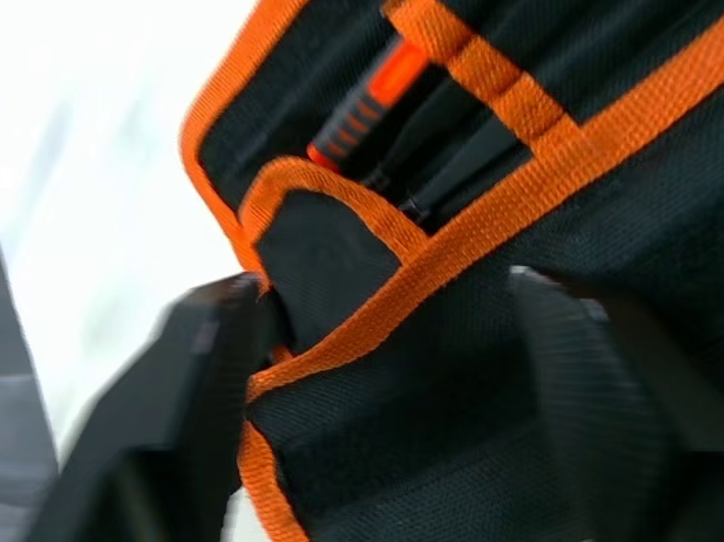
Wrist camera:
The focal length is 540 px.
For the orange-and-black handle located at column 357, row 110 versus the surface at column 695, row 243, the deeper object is the orange-and-black handle located at column 357, row 110.
